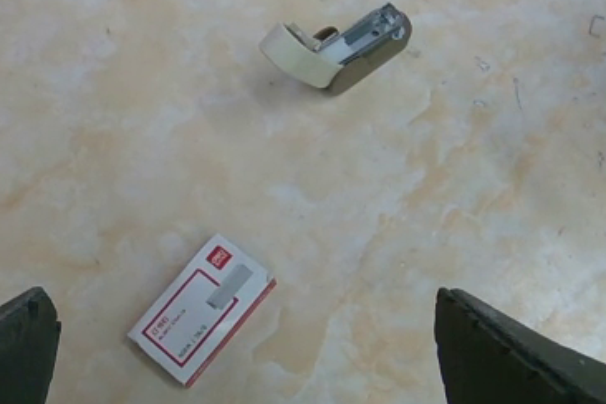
What is the depth value of the small red-and-white box seen at column 201, row 310? Answer: 316 millimetres
Measure the small red-and-white box seen at column 201, row 310 for me, longest side. Answer: 68 millimetres
how wide the small red-and-white box seen at column 201, row 310 is? Answer: 39 millimetres
